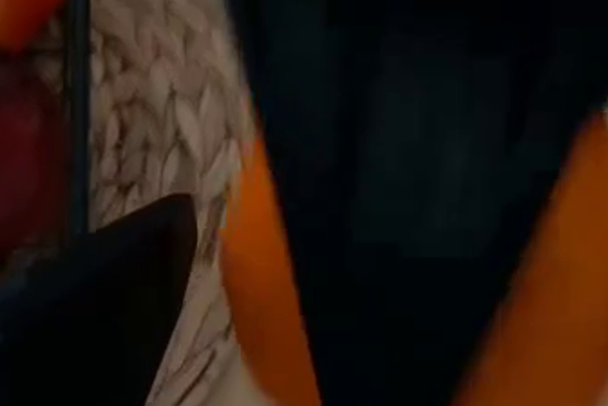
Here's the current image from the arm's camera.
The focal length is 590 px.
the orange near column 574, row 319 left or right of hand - Right.
